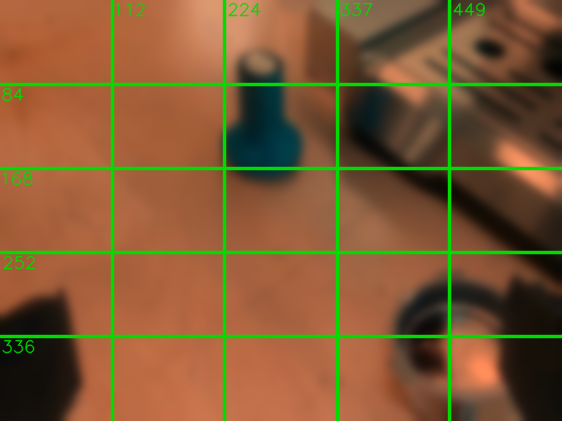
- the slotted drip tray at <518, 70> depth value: 315 millimeters
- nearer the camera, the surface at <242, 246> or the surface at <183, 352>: the surface at <183, 352>
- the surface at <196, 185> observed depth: 330 millimeters
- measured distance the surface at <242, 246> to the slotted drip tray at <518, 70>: 190 millimeters
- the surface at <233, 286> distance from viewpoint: 287 millimeters
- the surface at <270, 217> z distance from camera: 317 millimeters
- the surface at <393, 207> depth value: 323 millimeters
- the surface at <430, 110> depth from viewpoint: 299 millimeters
